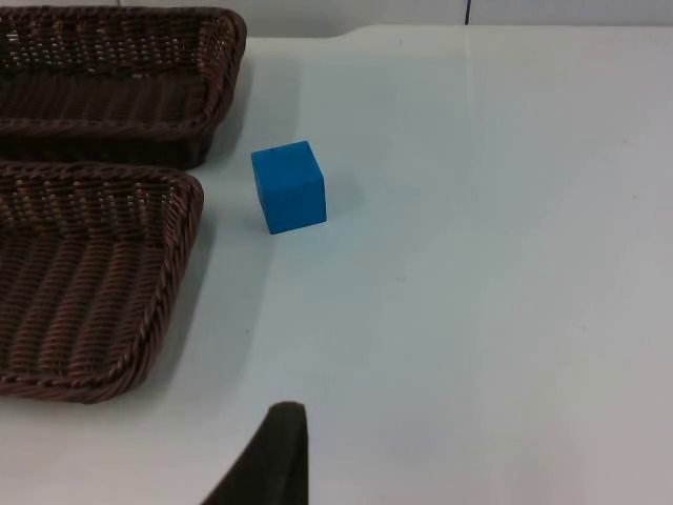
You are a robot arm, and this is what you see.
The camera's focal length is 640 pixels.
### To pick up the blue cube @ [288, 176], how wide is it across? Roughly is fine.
52 mm

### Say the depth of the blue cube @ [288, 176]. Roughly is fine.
497 mm

